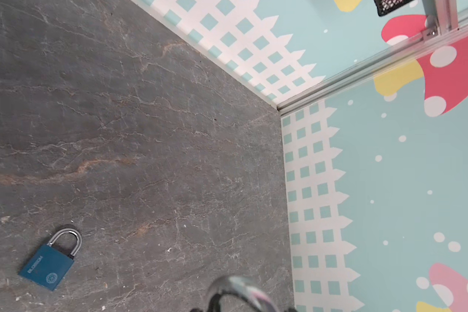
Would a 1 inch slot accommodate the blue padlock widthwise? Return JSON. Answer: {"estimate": false}
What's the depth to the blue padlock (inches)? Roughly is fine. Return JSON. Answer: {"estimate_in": 11}
